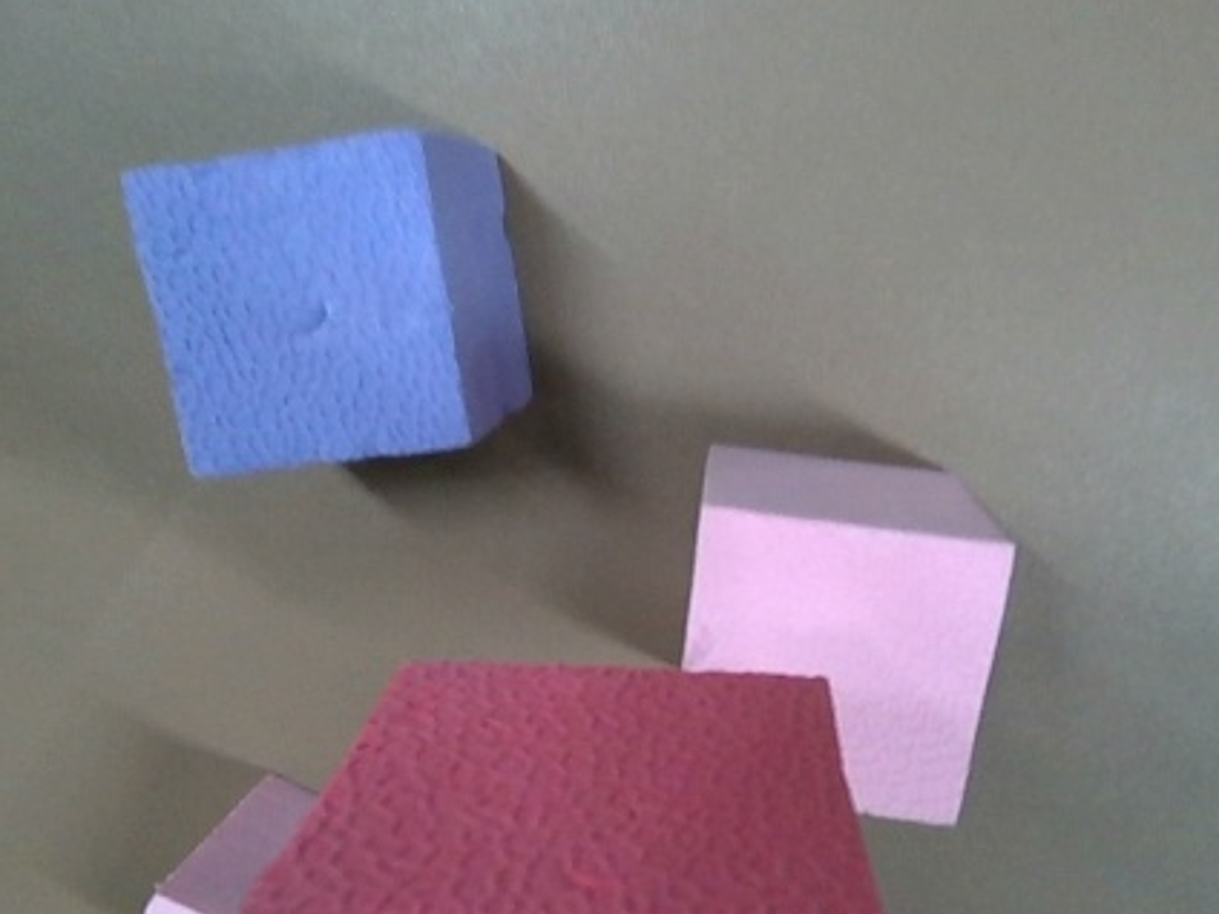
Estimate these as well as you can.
Suppose someone at the camera is told the purple block near (329, 280) is leftward of the red block near (570, 889). Were they told the truth?

Yes.

Cropping away the half of the image without the purple block near (329, 280), which half would be kept, left or right?

Left.

